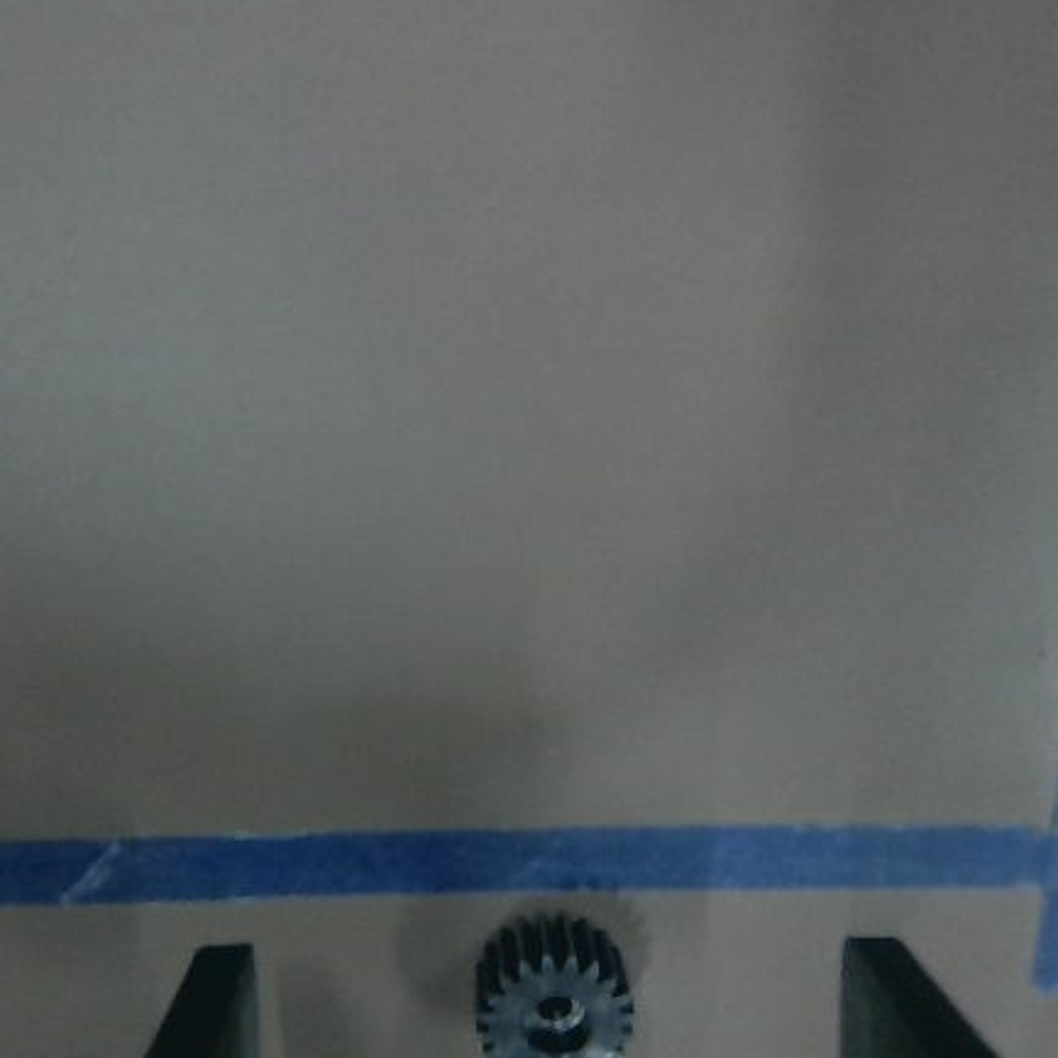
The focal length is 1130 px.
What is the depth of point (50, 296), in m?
0.140
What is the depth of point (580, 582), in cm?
15.0
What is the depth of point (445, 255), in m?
0.140
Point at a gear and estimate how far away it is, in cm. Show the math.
Location: (555, 1003)
Edges: (477, 1000), (631, 1000)
Apparent size = 631 − 477 = 154 px
Physical size ≈ 2.1 cm
Distance = focal length × physical size ÷ apparent size = 1130 × 2.1 ÷ 154 = 15.4 cm
